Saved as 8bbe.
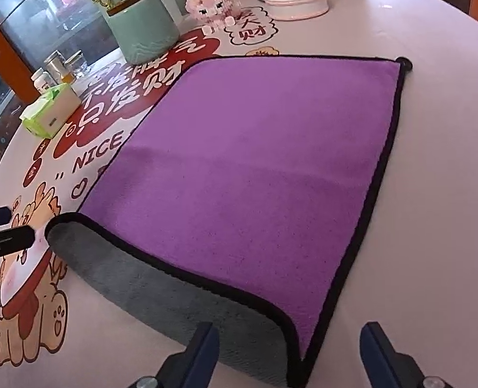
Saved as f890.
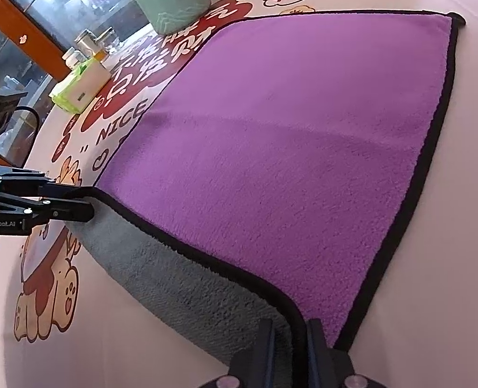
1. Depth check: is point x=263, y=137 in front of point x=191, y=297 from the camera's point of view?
no
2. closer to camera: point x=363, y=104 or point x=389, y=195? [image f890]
point x=389, y=195
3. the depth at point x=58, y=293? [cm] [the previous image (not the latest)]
approx. 25.6 cm
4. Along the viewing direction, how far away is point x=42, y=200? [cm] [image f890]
approx. 21.5 cm
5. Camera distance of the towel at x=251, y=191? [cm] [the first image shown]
approx. 23.2 cm
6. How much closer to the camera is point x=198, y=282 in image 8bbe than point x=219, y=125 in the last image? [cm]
3.8 cm
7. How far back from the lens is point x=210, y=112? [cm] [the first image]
approx. 31.2 cm
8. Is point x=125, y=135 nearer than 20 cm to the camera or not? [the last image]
no
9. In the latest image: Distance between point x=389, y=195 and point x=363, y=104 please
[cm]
approx. 7.4 cm
